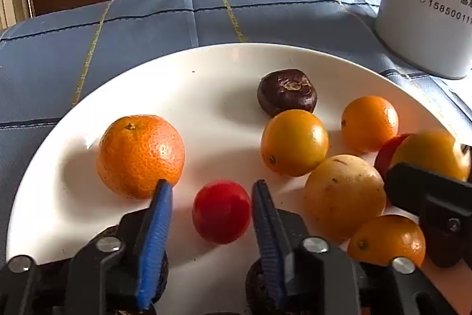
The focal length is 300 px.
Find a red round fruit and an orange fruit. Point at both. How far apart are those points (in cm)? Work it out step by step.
Red round fruit: pixel (221, 204), depth ≈ 12.4 cm
Orange fruit: pixel (141, 149), depth ≈ 13.6 cm
Difference across the image ≈ 4.3 cm
Depth difference = 13.6 - 12.4 = 1.2 cm
Distance = √(difference across the image² + depth difference²) = √(4.3² + 1.2²) = 4.5 cm
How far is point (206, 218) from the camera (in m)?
0.124
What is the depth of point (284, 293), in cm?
6.4
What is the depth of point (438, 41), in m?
0.233
